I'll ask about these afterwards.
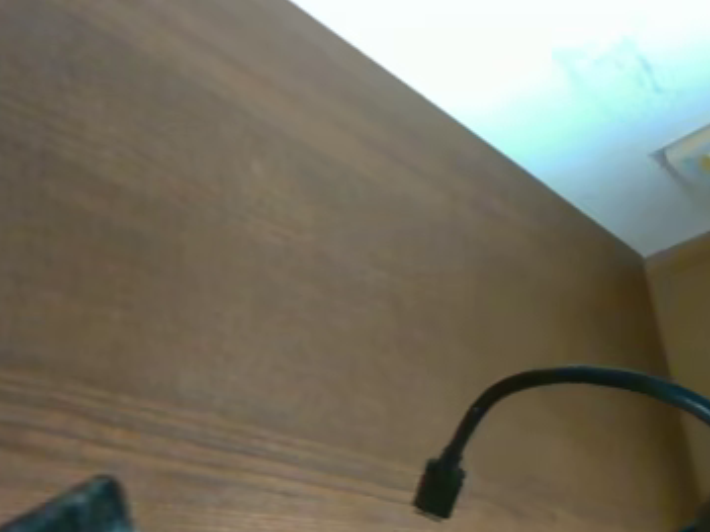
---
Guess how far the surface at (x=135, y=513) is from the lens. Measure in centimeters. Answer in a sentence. The surface at (x=135, y=513) has a depth from the camera of 33.1 cm.
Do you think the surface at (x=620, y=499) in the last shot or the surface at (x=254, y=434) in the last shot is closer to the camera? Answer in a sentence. Depth-wise, of the surface at (x=620, y=499) in the last shot and the surface at (x=254, y=434) in the last shot, the nearer is the surface at (x=254, y=434) in the last shot.
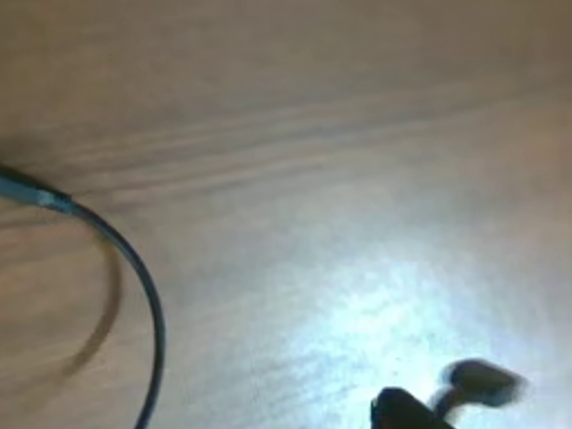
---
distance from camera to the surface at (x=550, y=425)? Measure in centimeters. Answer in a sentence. The depth of the surface at (x=550, y=425) is 54.2 cm.
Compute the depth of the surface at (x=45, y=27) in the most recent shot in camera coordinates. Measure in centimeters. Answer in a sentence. Seen from the camera, the surface at (x=45, y=27) in the most recent shot lies at a depth of 33.5 cm.
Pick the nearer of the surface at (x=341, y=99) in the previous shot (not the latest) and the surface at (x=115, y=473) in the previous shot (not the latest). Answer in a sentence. For the surface at (x=341, y=99) in the previous shot (not the latest) versus the surface at (x=115, y=473) in the previous shot (not the latest), closer to the camera is the surface at (x=115, y=473) in the previous shot (not the latest).
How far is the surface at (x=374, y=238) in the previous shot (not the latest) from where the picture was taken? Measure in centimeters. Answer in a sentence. The surface at (x=374, y=238) in the previous shot (not the latest) lies at roughly 54.4 cm from the camera.
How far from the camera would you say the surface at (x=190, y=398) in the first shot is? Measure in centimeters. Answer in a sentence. The surface at (x=190, y=398) in the first shot sits 37.5 cm from the camera.
